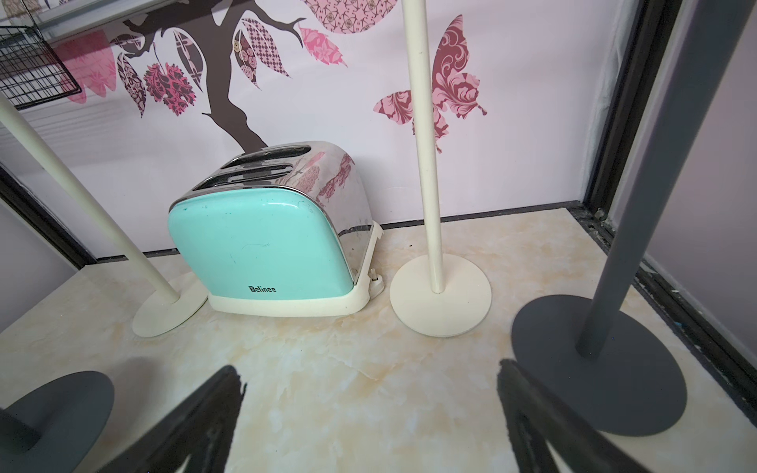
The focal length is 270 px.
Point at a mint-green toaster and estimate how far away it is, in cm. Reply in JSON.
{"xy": [274, 230], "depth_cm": 31.0}
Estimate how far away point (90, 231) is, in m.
0.668
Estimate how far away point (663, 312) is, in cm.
30.5
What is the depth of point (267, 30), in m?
0.413
